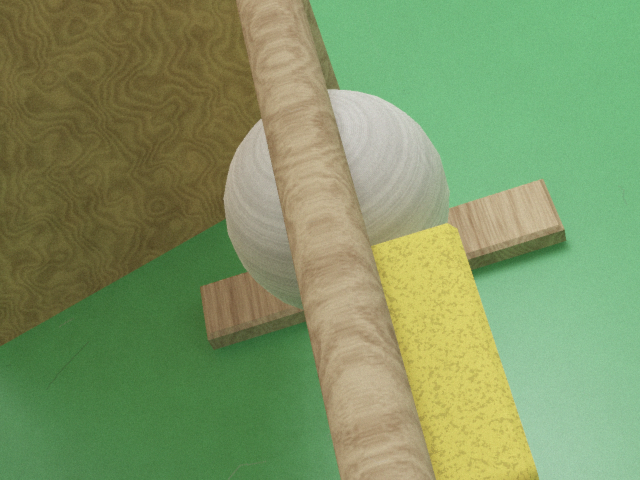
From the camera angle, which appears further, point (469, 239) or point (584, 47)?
point (584, 47)

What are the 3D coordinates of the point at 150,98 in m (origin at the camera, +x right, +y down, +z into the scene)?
(-0.071, -0.060, 0.481)

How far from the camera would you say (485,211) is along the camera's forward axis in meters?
0.50

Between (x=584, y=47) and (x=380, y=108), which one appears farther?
(x=584, y=47)

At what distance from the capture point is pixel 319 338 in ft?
0.80

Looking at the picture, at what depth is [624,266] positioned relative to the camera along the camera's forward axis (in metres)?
0.48

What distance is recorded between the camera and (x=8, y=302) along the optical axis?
0.52m

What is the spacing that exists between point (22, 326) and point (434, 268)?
12.09 inches

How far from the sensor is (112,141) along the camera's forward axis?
0.49 m

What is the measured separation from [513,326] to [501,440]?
22.9 cm

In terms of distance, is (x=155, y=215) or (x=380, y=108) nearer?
(x=380, y=108)

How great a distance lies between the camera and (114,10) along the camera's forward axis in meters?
0.45

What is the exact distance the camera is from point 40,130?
0.47 meters

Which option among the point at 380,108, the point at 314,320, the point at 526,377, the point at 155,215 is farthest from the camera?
the point at 155,215

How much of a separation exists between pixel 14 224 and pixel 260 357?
12.1cm

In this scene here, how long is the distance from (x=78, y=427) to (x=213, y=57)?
171 mm

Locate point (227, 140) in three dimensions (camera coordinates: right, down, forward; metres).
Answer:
(-0.042, -0.045, 0.517)

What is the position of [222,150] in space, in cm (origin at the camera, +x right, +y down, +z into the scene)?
(-4.4, -4.1, 51.9)

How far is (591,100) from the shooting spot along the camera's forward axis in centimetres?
53.5

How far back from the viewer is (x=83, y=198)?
1.644 ft

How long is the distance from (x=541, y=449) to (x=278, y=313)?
0.13 metres

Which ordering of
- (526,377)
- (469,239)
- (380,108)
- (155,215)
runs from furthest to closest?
(155,215), (469,239), (526,377), (380,108)

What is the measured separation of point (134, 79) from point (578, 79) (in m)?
0.21
